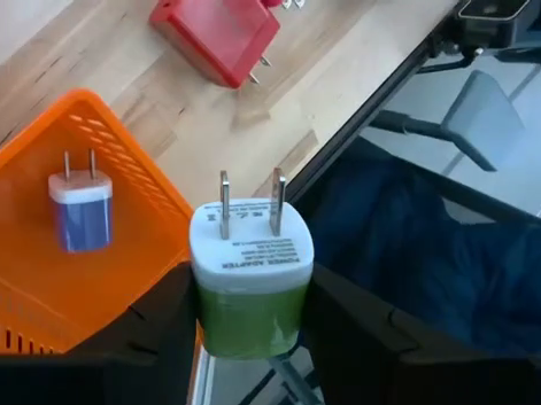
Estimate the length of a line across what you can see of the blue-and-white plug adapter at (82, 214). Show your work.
Real span ≈ 4.2 cm
Opposite edges: (78, 170), (86, 250)
Apparent span = √((86 - 78)² + (250 - 170)²) = 80 px
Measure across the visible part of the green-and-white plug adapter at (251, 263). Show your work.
Real span ≈ 4.1 cm
Opposite edges: (249, 199), (256, 357)
Apparent span = √((256 - 249)² + (357 - 199)²) = 158 px
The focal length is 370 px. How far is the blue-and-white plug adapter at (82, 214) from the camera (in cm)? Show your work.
Depth = focal length × real span / apparent span = 370 × 4.2 / 80 = 19.4 cm
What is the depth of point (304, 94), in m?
0.269
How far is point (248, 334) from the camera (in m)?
0.091
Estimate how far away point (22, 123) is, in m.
0.181
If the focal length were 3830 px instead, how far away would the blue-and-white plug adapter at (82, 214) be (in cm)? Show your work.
Depth = focal length × real span / apparent span = 3830 × 4.2 / 80 = 201.1 cm
